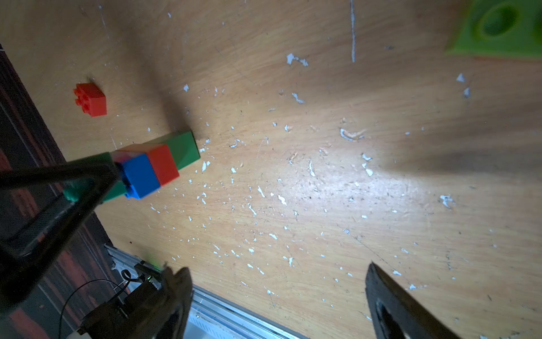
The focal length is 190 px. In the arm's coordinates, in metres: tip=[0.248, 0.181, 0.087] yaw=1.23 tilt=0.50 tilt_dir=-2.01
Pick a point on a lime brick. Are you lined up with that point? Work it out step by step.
Lime brick: pixel (496, 28)
Going straight down, the gripper lands at: (321, 196)
Offset right in the picture ≈ 0.058 m
Offset up in the picture ≈ 0.099 m
Picture right, in the arm's axes = (cos(yaw), sin(yaw)) = (cos(1.23), sin(1.23)) = (0.334, 0.942)
Picture up, in the arm's axes = (-sin(yaw), cos(yaw)) = (-0.942, 0.334)
Move = offset right * picture right + offset up * picture up = 0.058 * (0.334, 0.942) + 0.099 * (-0.942, 0.334) = (-0.074, 0.088) m
Goal = tip + move = (0.248, 0.181) + (-0.074, 0.088) = (0.174, 0.269) m
Distance to move = sqrt((-0.074)^2 + 0.088^2) = 0.115 m
Lined up (within 0.02 m)? 0.115 >= 0.02, so no
